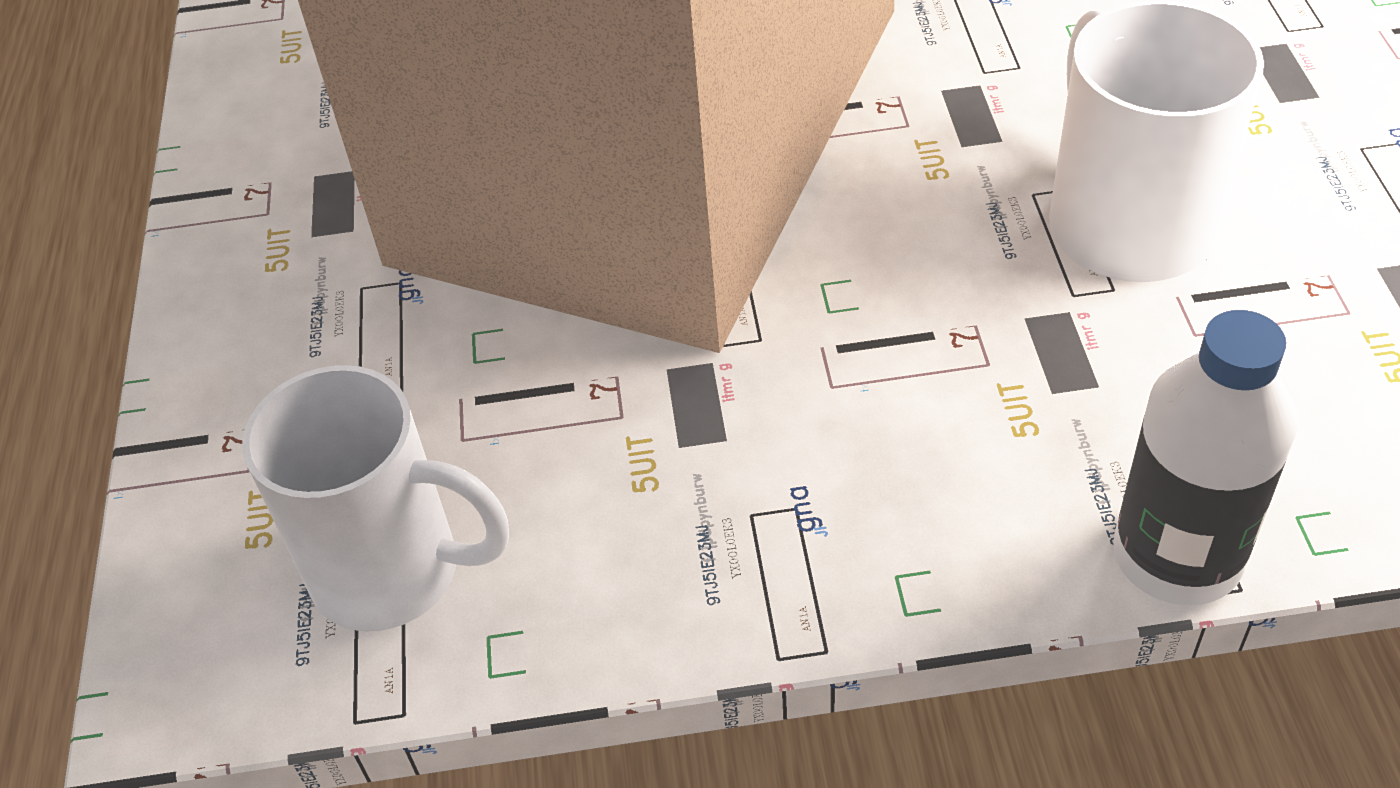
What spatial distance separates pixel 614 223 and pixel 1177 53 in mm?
305

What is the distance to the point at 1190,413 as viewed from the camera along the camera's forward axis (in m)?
0.600

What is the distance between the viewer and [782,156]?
805 mm

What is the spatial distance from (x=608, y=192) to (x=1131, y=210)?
0.858 feet

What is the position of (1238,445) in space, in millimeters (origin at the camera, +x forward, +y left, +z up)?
(595, -209, -20)

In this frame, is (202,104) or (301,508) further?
(202,104)

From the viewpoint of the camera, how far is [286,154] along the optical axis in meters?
0.910

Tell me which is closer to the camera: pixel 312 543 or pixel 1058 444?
pixel 312 543

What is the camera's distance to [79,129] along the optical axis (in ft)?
7.728

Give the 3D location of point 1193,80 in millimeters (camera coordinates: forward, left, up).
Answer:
(795, -256, 163)

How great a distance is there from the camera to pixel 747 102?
0.726m

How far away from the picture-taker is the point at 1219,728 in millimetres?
1602

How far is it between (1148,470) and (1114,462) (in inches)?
3.82

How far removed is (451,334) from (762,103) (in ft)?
0.672

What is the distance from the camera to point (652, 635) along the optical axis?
2.244 ft

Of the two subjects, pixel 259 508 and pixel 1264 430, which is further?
pixel 259 508

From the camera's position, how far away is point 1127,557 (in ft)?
2.229

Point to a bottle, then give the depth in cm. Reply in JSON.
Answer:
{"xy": [1207, 463], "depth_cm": 60.1}
